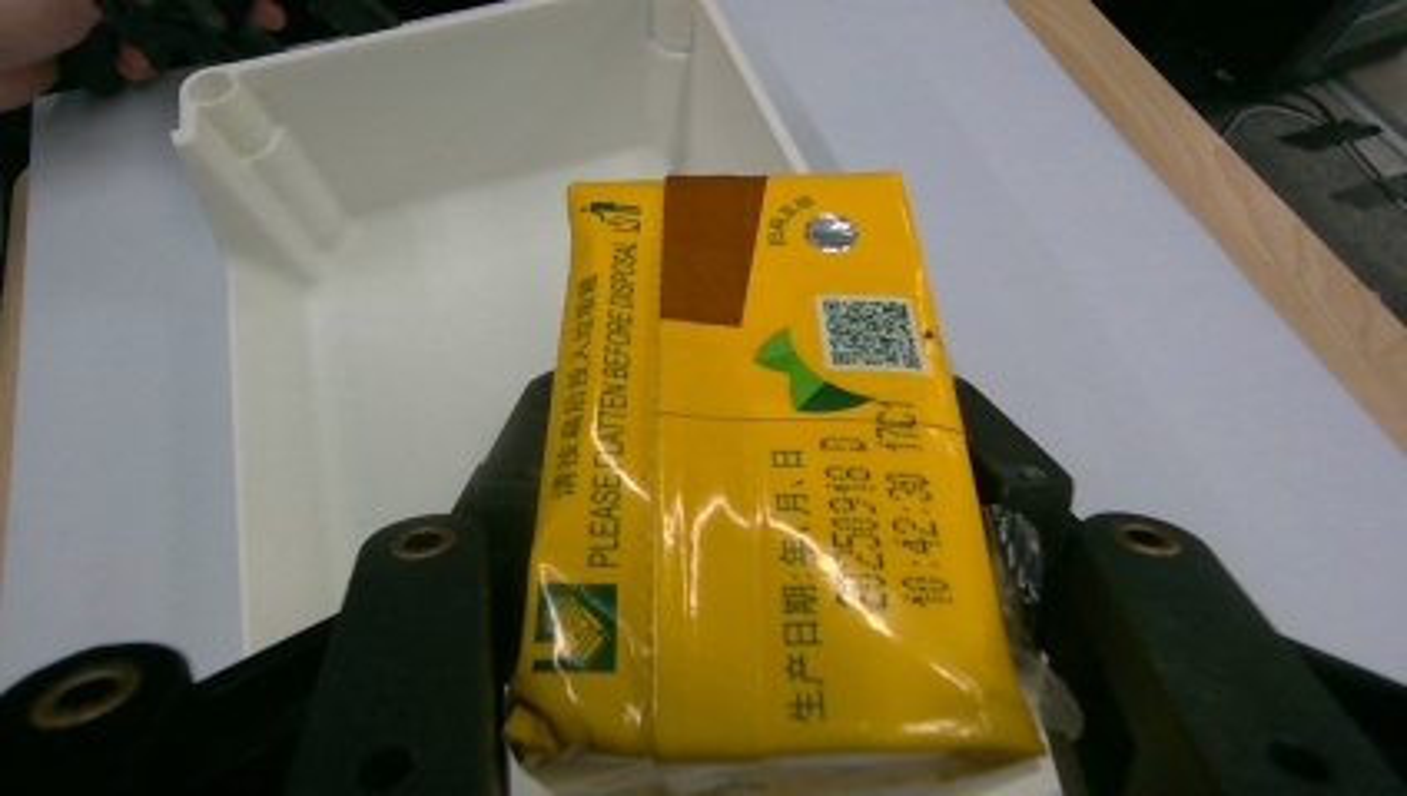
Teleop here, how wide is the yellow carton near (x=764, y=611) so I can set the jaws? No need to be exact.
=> 4 cm
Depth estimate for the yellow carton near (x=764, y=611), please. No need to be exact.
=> 7 cm
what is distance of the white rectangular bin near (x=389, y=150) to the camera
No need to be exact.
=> 29 cm
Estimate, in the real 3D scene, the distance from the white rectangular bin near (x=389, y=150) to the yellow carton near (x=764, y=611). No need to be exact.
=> 29 cm
